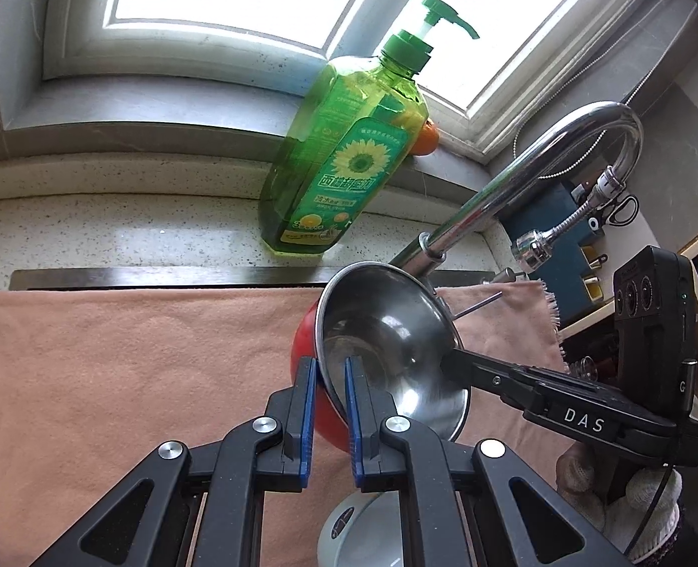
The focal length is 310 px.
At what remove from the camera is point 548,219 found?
50.5 centimetres

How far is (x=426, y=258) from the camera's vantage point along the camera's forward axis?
0.924 feet

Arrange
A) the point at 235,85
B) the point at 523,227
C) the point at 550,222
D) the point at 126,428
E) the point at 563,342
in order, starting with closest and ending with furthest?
the point at 126,428
the point at 235,85
the point at 563,342
the point at 550,222
the point at 523,227

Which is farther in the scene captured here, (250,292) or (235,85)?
(235,85)

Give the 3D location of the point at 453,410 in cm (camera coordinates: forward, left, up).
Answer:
(15.8, -6.0, -7.2)

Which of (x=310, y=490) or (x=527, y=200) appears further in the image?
(x=527, y=200)

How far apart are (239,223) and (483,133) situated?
0.526 metres

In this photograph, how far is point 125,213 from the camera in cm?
24.5

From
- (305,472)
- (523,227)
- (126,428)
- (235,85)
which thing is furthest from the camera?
(523,227)

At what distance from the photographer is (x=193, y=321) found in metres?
0.208

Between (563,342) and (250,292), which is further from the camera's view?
(563,342)

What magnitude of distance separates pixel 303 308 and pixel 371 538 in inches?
7.93

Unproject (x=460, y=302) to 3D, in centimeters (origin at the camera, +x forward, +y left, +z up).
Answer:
(37.1, -14.1, -2.3)

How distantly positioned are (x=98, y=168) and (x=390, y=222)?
0.384 metres

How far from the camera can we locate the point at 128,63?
213 millimetres

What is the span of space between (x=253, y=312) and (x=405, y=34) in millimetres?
243

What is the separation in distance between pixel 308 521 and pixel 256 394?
4.16 inches

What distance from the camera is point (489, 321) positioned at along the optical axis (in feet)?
1.282

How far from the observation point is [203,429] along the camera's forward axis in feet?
0.570

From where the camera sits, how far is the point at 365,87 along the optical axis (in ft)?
0.603

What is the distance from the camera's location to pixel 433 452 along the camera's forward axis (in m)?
0.067

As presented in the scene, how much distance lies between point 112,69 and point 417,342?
1.389ft

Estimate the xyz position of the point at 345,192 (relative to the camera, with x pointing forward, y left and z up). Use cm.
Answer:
(25.6, 0.2, 7.8)
